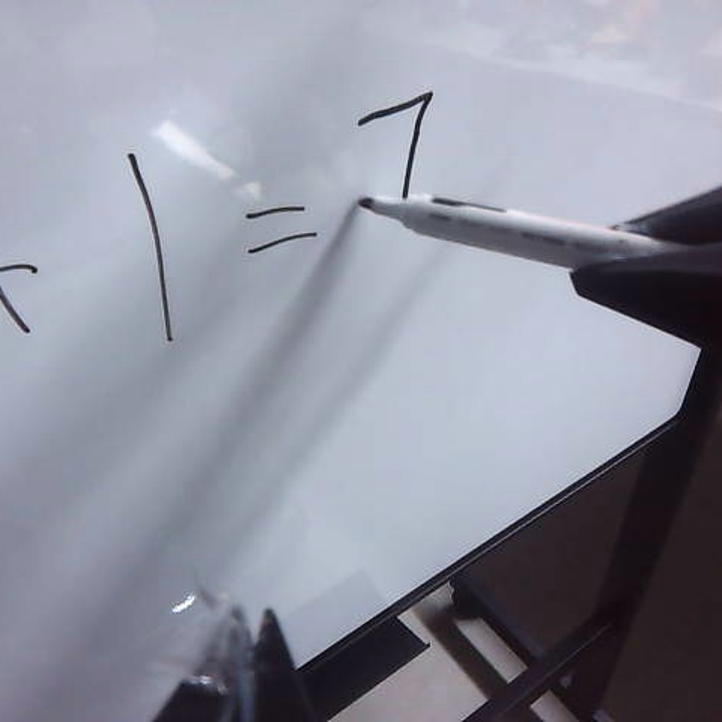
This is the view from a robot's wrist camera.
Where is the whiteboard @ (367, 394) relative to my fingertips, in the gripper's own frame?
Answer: 3.3 cm right, 10.0 cm down, 22.6 cm forward
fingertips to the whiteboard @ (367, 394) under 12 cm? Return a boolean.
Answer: False
